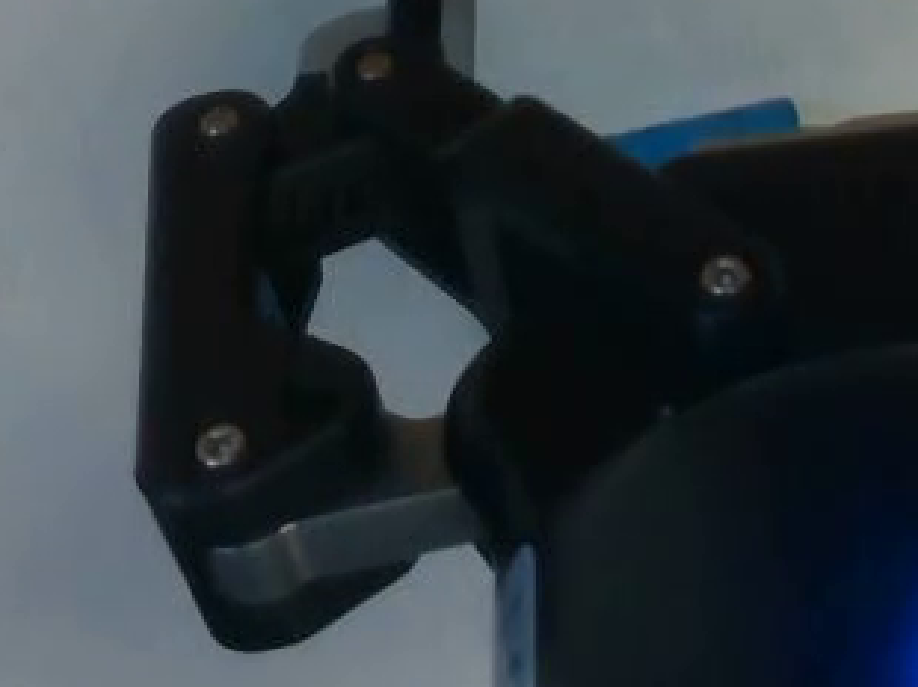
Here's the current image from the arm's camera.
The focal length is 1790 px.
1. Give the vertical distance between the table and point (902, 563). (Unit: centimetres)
Roughly 20.8 cm
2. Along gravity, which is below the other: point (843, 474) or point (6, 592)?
Point (6, 592)
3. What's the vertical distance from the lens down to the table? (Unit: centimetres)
Roughly 27.9 cm
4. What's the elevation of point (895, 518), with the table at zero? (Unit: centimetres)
Roughly 20.5 cm
